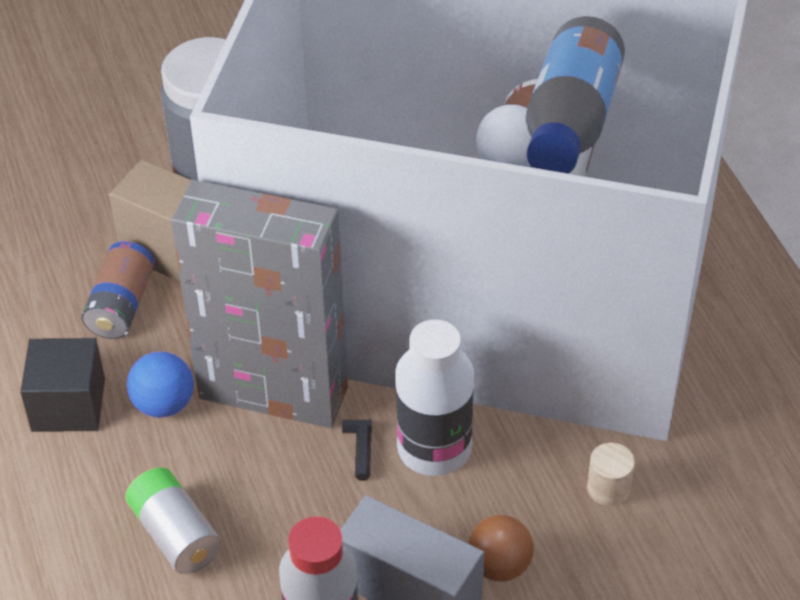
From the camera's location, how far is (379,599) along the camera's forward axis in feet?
3.581

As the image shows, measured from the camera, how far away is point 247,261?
3.540ft

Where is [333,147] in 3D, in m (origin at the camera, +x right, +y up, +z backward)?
(-0.038, 0.088, -1.048)

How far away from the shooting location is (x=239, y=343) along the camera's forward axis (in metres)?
1.142

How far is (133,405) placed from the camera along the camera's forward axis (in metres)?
1.198

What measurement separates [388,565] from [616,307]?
0.672ft

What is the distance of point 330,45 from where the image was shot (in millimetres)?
1259

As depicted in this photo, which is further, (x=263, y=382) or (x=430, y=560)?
(x=263, y=382)

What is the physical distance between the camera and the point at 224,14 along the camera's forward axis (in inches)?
57.23

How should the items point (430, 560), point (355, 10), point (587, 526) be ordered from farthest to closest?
point (355, 10) > point (587, 526) > point (430, 560)

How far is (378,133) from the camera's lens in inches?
51.62

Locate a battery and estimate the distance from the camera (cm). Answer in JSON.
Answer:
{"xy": [173, 520], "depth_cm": 110.0}

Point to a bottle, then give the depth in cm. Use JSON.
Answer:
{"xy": [434, 400], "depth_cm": 110.1}

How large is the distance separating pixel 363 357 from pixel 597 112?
232 millimetres

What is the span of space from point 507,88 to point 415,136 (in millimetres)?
89

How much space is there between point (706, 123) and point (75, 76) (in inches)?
19.46

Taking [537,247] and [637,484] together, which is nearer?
[537,247]

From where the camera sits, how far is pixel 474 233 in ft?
3.519

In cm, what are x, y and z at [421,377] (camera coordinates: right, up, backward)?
(1.3, -4.7, -109.8)
